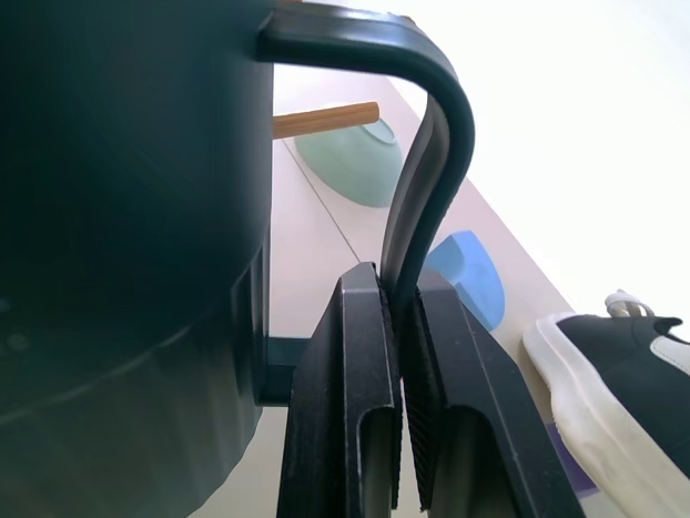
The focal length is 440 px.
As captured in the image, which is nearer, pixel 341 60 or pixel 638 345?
pixel 341 60

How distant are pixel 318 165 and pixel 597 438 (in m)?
0.284

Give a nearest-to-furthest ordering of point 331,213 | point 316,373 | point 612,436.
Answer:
point 316,373, point 612,436, point 331,213

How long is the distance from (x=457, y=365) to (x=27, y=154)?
5.9 centimetres

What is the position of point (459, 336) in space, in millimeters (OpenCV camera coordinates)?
(17, 12, 66)

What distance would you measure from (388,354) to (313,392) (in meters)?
0.012

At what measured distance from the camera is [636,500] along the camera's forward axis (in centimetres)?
26.2

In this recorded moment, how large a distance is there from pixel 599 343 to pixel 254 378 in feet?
1.070

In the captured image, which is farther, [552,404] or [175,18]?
[552,404]

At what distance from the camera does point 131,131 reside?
0.053m

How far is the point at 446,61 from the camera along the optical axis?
56 millimetres

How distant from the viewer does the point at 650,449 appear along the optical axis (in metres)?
0.260

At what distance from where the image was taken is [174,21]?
0.169ft

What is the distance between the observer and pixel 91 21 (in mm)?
45

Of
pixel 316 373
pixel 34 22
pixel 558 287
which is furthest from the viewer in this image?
pixel 558 287

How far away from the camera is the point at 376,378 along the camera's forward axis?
0.061 meters

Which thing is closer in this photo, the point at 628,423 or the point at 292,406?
the point at 292,406

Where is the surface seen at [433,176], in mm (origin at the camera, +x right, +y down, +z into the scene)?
(12, -12, 62)

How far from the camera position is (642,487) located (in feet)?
0.853

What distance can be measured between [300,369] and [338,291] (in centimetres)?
1.7

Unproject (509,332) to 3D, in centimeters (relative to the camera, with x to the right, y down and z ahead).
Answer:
(17.0, 7.6, 45.3)

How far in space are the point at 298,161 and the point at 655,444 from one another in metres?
0.322

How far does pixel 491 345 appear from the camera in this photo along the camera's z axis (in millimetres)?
66
